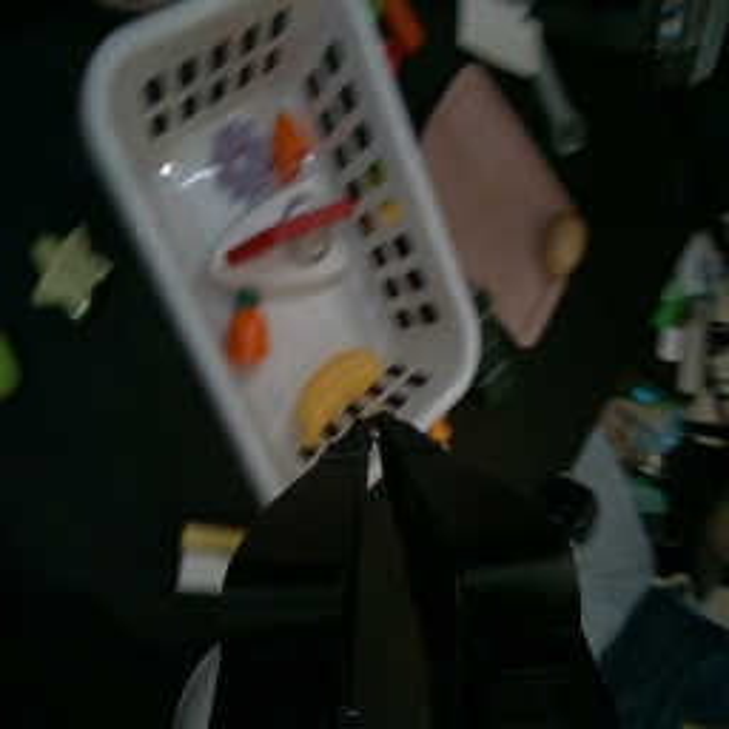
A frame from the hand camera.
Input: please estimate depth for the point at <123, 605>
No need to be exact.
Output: 36 cm.
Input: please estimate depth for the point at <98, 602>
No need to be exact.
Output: 35 cm.
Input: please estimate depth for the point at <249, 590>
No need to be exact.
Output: 7 cm.
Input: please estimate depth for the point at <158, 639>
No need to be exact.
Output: 37 cm.
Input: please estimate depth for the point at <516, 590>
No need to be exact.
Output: 7 cm.
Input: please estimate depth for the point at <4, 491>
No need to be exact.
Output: 34 cm.
